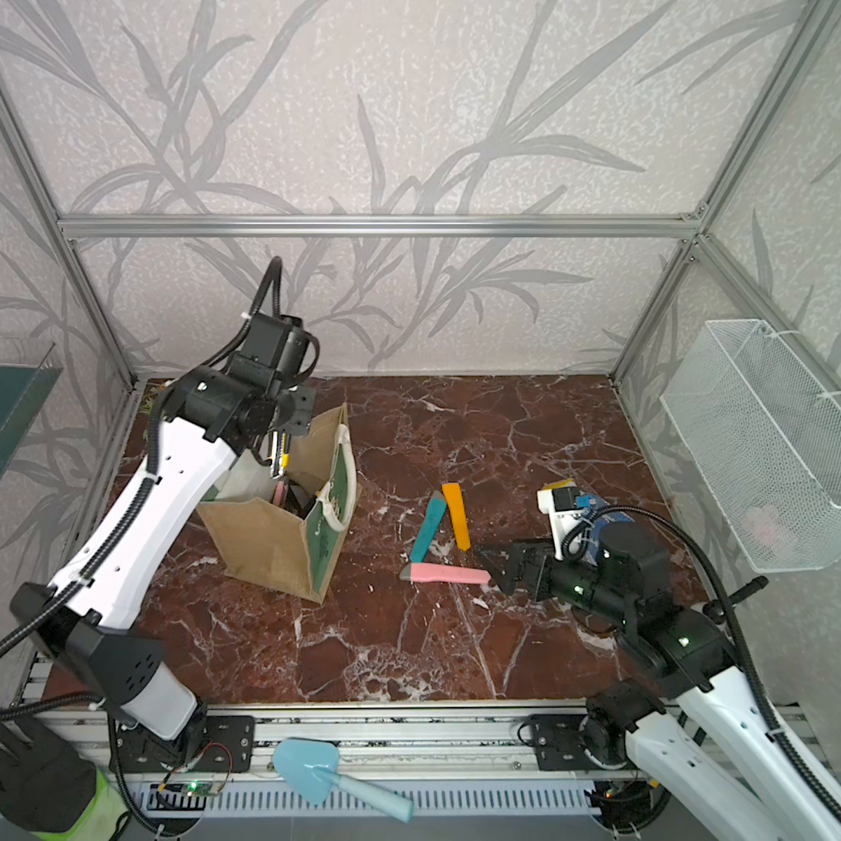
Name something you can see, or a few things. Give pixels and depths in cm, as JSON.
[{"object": "pink utility knife lying crosswise", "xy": [412, 570], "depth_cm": 90.7}, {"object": "white wire mesh basket", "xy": [818, 500], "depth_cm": 60.8}, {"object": "black green rubber glove", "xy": [105, 813], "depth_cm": 69.6}]
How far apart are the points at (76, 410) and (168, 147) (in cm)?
54.9
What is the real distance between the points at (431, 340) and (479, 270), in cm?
20.3
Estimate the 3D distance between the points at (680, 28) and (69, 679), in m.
1.35
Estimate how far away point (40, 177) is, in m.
0.89
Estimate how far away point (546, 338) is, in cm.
120.8
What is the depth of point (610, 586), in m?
0.58
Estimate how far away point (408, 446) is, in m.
1.11
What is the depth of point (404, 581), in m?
0.91
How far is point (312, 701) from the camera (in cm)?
79.7
